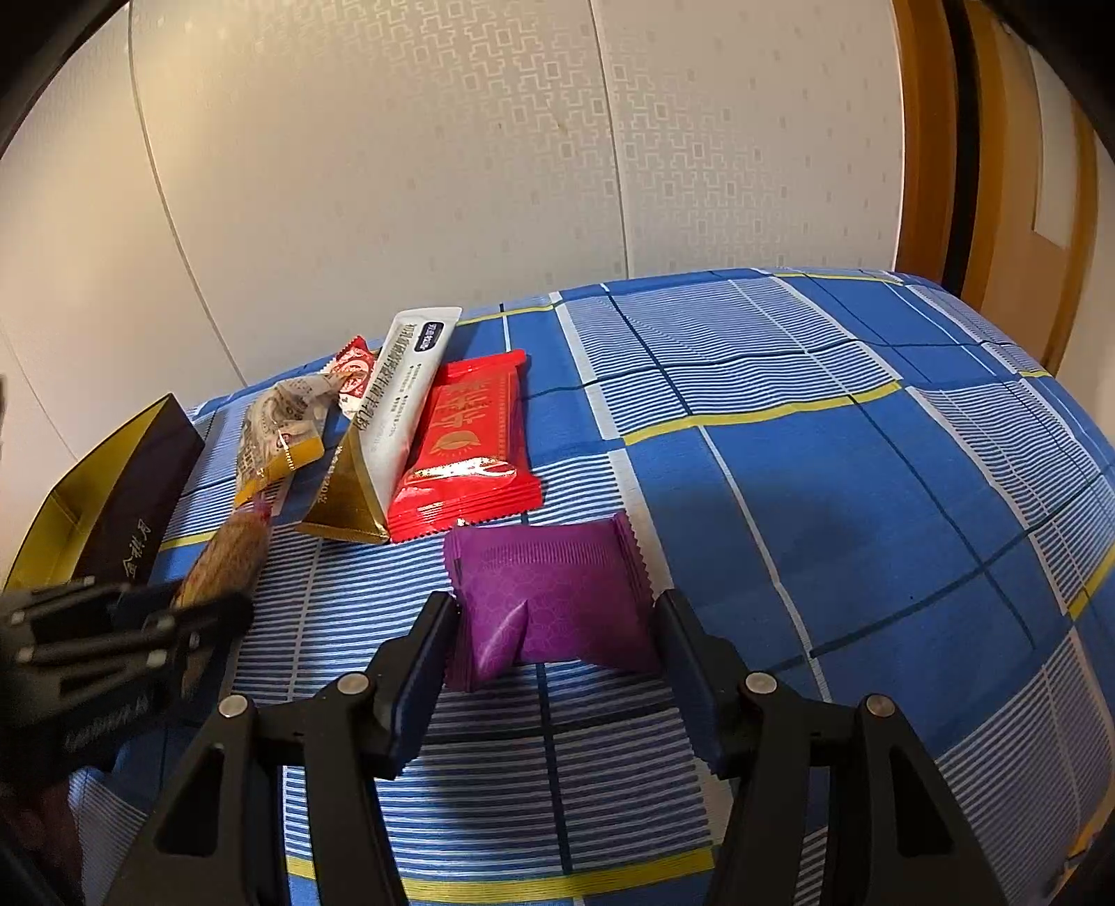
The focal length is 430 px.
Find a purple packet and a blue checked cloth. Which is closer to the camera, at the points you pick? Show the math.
Purple packet: pixel (540, 592), depth ≈ 10.9 cm
Blue checked cloth: pixel (872, 495), depth ≈ 13.6 cm
Depths: 10.9 < 13.6
Answer: purple packet
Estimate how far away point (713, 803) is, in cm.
8.1
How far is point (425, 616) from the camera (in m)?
0.101
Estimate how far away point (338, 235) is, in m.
0.275
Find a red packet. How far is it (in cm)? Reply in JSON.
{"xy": [470, 473], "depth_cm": 16.1}
